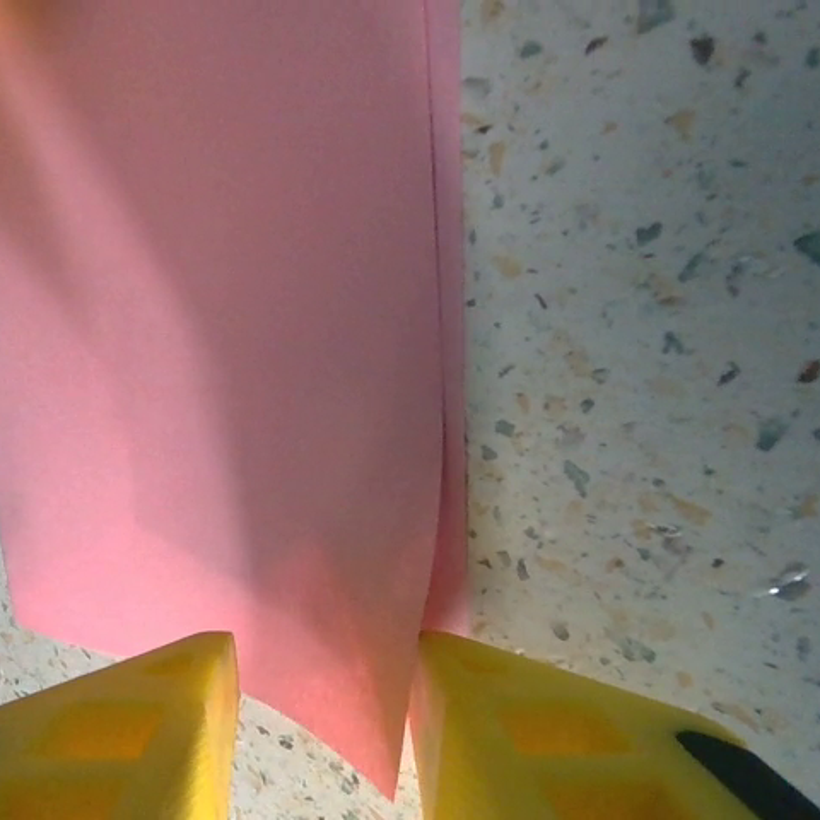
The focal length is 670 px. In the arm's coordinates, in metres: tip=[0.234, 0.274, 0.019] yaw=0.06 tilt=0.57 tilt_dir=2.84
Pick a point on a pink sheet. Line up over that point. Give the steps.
Pink sheet: at (200, 197)
Going straight down, the gripper lands at: (353, 631)
Gap right in the image ≈ -0.022 m
Gap up in the image ≈ 0.063 m
Image right, in the arm's axes = (cos(yaw), sin(yaw)) = (cos(0.06), sin(0.06)) = (0.998, 0.060)
Image up, in the arm's axes = (-sin(yaw), cos(yaw)) = (-0.060, 0.998)
Move = gap right × image right + gap up × image up = -0.022 × (0.998, 0.060) + 0.063 × (-0.060, 0.998) = (-0.026, 0.062) m
Goal = tip + move = (0.234, 0.274) + (-0.026, 0.062) = (0.208, 0.336) m
Length of the move = √((-0.026)² + 0.062²) = 0.067 m
Lined up already (within 0.02 m)? 0.067 ≥ 0.02, so no
